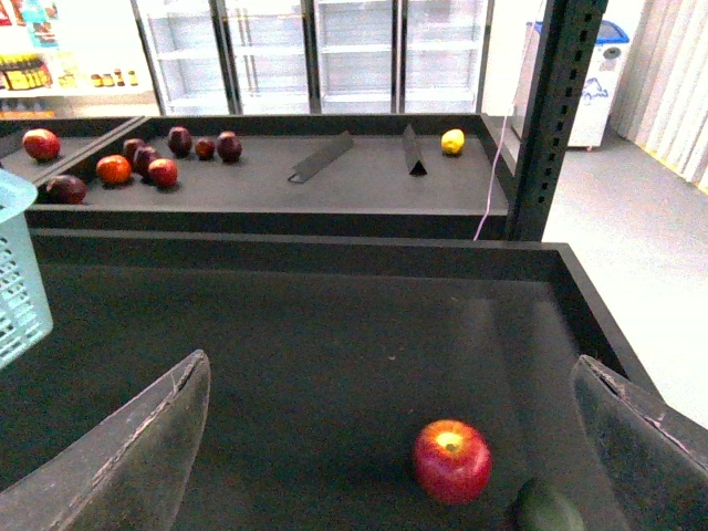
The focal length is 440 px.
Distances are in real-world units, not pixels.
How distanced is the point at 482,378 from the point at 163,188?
0.983 meters

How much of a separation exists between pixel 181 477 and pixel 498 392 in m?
0.577

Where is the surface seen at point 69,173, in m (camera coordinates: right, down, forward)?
(-0.786, -0.270, 1.203)

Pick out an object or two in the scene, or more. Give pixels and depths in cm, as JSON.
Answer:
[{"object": "black post", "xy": [559, 111], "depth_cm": 65.4}, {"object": "apple", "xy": [453, 460], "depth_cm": 44.4}]

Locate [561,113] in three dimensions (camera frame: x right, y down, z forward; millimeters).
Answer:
(311, -237, 657)

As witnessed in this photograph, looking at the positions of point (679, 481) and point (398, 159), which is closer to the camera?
point (679, 481)

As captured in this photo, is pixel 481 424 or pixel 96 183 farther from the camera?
pixel 96 183

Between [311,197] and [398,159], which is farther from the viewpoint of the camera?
[398,159]

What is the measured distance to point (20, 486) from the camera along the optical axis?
6.1 cm

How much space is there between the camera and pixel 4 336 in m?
0.495

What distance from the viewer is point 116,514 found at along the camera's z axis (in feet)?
0.221

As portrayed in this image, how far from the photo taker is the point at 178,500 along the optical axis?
8.7cm

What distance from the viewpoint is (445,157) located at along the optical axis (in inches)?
51.89

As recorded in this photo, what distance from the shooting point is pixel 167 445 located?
0.263 feet

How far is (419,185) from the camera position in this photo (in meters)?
1.159

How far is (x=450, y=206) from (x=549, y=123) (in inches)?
15.34

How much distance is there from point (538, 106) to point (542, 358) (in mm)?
387

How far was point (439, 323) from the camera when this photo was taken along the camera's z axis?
2.366ft
